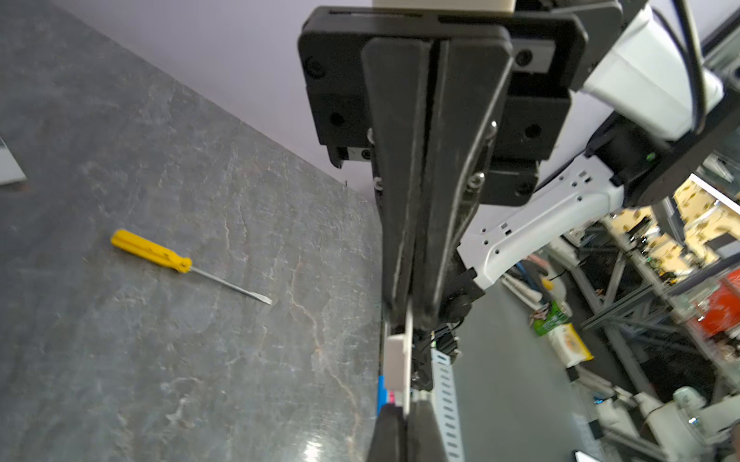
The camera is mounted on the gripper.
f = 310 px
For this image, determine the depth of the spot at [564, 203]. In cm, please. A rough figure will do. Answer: The depth is 33cm.
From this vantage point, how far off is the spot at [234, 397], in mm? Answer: Approximately 300mm.
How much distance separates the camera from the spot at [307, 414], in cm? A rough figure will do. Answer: 32cm.
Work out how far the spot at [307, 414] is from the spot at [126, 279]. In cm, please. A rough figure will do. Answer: Estimated: 21cm.
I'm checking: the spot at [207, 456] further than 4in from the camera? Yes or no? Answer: Yes
